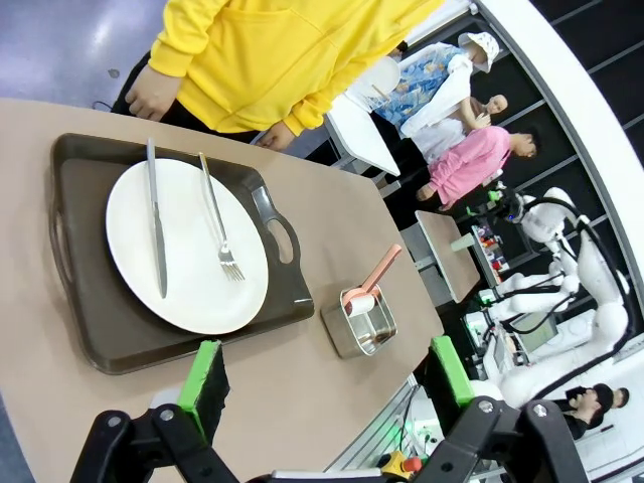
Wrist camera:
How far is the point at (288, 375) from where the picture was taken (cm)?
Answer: 51 centimeters
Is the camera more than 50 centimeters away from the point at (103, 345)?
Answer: No
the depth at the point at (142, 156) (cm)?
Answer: 46 centimeters
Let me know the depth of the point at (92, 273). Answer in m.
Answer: 0.34 meters
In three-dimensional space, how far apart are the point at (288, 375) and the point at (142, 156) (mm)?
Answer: 377 millimeters
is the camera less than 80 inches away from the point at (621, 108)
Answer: No
